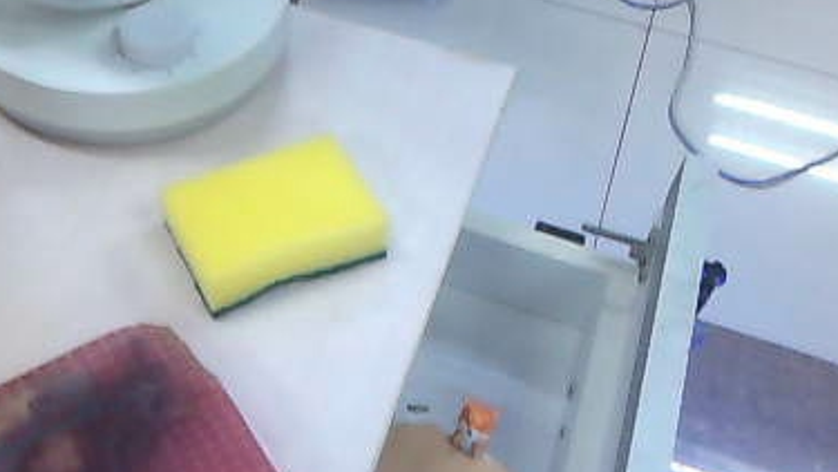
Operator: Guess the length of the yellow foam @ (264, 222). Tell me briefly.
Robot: Around 10.4cm long.
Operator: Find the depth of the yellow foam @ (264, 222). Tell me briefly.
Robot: The yellow foam @ (264, 222) sits about 51.5cm away.
